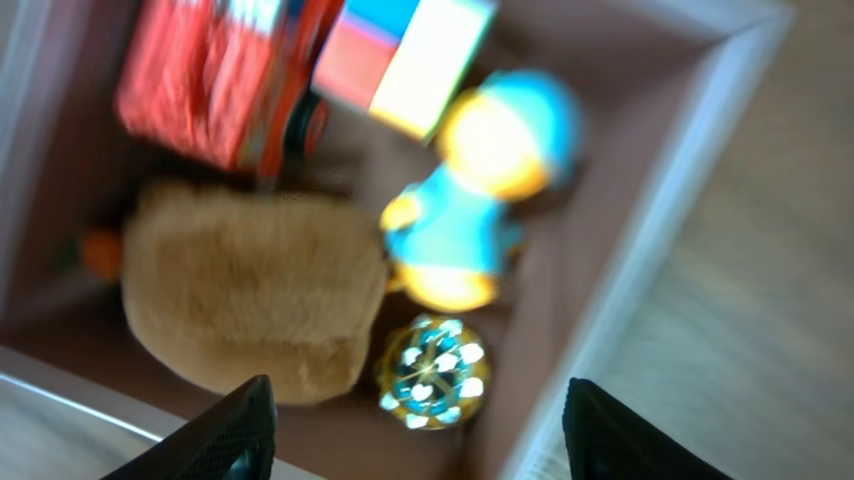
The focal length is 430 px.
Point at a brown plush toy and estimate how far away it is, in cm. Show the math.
Location: (254, 271)
Opposite edges: (123, 284), (377, 306)
Size in the image = sqrt((377 - 123)^2 + (306 - 284)^2) = 255 px
True size: about 8.9 cm
Distance = focal length * true size / size in the image = 430 * 8.9 / 255 = 15.0 cm
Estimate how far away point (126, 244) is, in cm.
15.8
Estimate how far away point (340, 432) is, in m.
0.184
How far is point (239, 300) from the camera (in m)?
0.149
